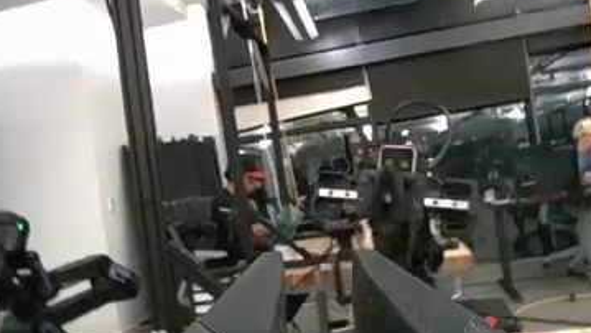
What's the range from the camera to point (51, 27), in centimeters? It's 420.1cm away.
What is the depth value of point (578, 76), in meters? About 4.306m.
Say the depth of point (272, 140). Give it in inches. Depth: 133.9in.
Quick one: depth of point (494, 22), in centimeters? Looks like 440.8cm.
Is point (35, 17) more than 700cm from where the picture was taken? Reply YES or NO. NO.
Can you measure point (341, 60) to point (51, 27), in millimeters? It comes to 2348mm.
